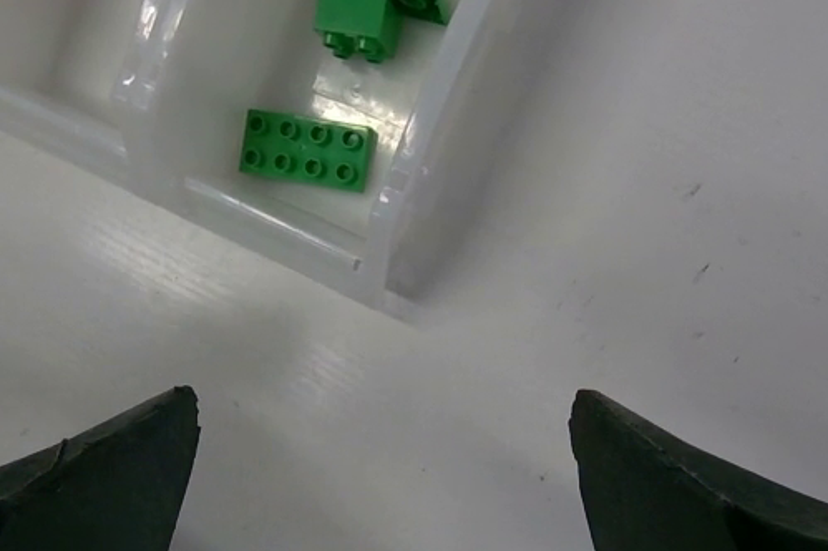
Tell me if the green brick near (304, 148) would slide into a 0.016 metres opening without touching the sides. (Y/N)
N
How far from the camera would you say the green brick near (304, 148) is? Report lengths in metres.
0.318 metres
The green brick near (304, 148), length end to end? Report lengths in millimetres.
65 millimetres
